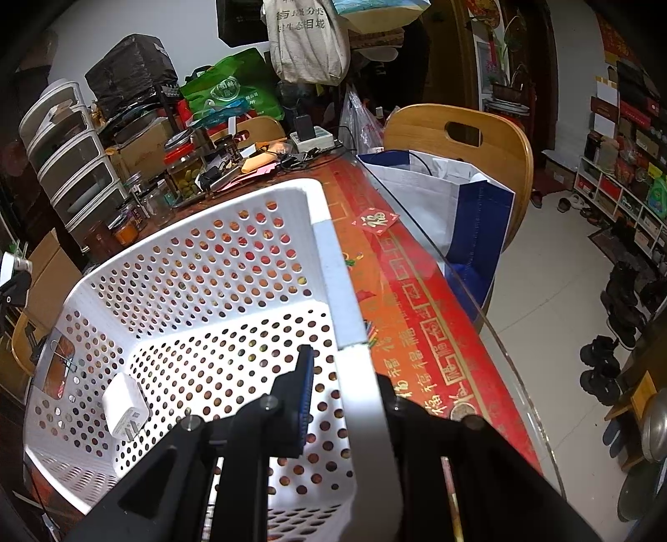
### Of the power strip at 317,141 and pixel 352,196, which one is farther from the camera?
the power strip at 317,141

### Check which of pixel 321,283 and the wooden chair at 463,133 is farther from the camera.
the wooden chair at 463,133

### Which has the larger distance to the camera, pixel 496,107 or pixel 363,447?
pixel 496,107

### between pixel 533,232 and pixel 474,352 which is further from camera
pixel 533,232

### Tell me the distance from the viewpoint to pixel 482,193.
about 38.0 cm

